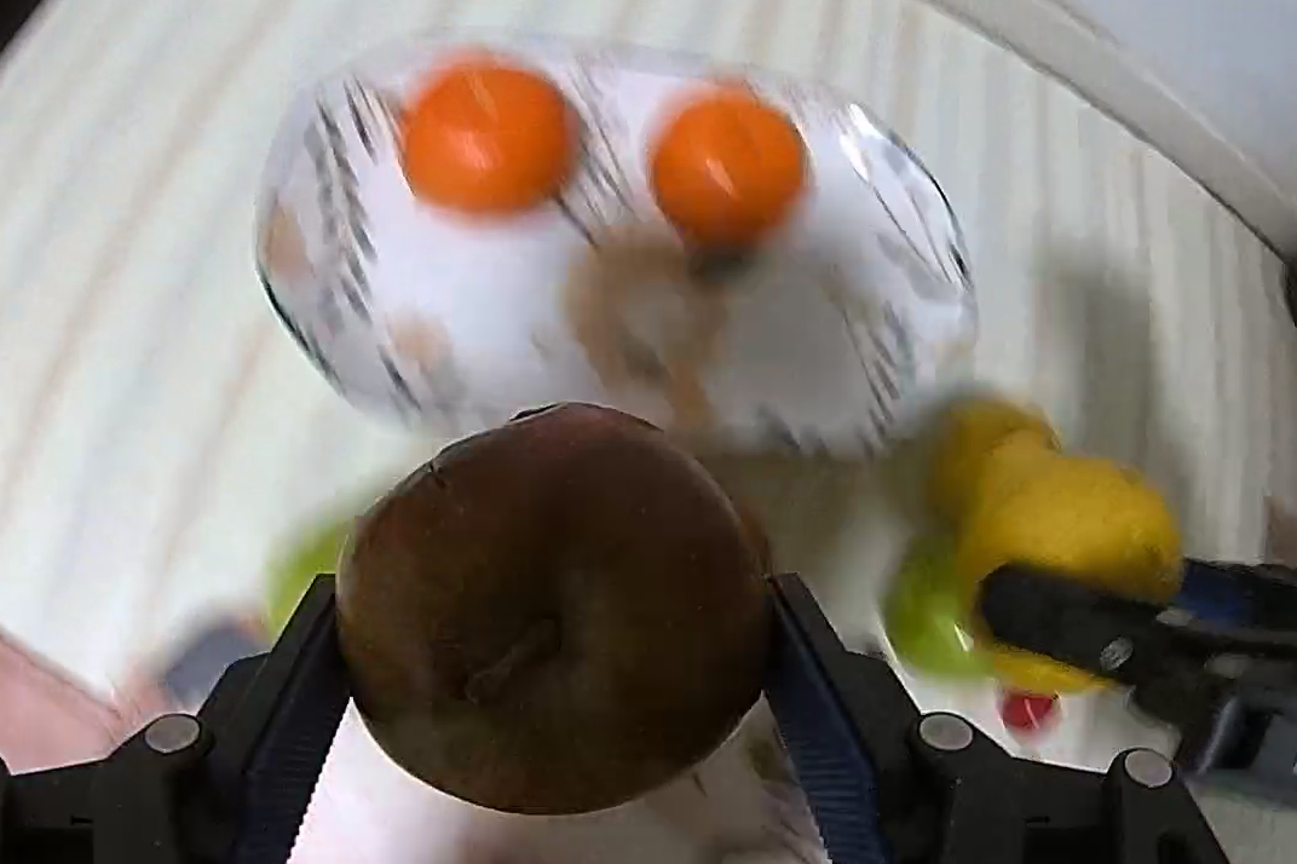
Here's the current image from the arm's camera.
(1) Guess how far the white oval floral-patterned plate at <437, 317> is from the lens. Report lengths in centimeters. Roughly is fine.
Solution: 27 cm
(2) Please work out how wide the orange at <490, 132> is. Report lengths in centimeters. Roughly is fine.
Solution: 6 cm
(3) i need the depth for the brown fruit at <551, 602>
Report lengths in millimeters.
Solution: 89 mm
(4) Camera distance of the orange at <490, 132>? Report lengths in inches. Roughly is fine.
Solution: 10 in
